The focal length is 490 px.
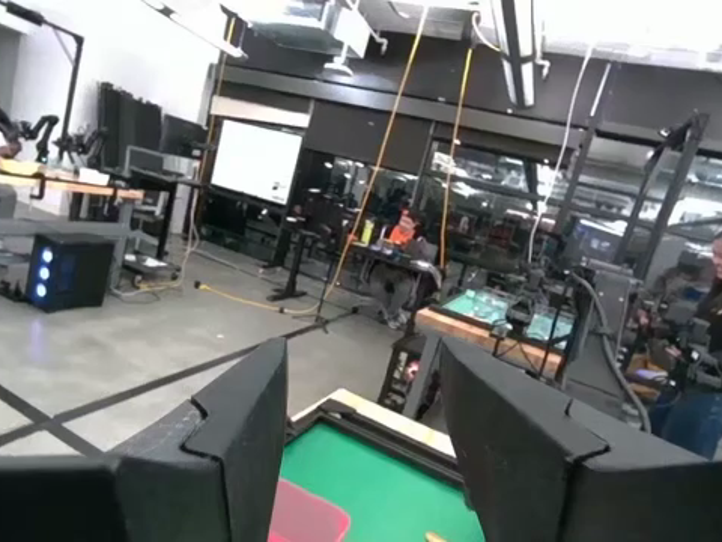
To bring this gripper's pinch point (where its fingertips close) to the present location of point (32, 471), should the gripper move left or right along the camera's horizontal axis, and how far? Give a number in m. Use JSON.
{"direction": "left", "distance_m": 0.024}

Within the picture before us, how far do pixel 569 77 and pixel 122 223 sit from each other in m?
4.26

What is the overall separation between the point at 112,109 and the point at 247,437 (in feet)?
12.80

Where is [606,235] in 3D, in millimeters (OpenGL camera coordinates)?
(1620, 234, -3365)

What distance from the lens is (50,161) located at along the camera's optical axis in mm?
3082

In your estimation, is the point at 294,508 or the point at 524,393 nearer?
the point at 524,393

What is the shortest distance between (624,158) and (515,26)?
2570 millimetres

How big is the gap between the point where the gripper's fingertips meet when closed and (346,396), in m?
0.91

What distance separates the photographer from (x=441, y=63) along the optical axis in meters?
5.02

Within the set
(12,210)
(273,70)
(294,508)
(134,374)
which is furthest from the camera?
(273,70)

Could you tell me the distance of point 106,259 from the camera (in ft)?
10.21

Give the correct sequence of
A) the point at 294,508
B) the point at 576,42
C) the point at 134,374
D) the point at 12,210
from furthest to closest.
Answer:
1. the point at 576,42
2. the point at 12,210
3. the point at 134,374
4. the point at 294,508

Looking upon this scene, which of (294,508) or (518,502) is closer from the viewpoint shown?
(518,502)

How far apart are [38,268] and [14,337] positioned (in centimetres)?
57.2

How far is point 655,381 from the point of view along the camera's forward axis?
88.84 inches

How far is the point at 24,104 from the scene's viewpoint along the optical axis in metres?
3.79

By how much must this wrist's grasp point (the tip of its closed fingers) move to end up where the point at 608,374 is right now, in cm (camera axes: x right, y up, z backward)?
(28.5, -10.0, -47.7)

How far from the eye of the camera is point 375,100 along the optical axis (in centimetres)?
513.6

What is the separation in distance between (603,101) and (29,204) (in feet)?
16.30

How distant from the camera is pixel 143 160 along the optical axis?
3.42m

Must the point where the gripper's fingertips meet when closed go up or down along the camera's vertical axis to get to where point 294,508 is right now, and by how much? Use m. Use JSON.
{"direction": "down", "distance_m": 0.257}

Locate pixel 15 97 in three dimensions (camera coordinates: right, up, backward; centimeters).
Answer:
(-285.2, 143.9, -376.8)

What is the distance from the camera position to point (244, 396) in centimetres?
7.3

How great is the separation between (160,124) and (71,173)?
75.6 centimetres

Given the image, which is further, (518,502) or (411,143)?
(411,143)

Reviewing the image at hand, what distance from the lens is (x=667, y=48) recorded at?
4.38m

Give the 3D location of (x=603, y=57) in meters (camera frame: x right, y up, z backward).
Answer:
(2.266, 1.999, -4.764)
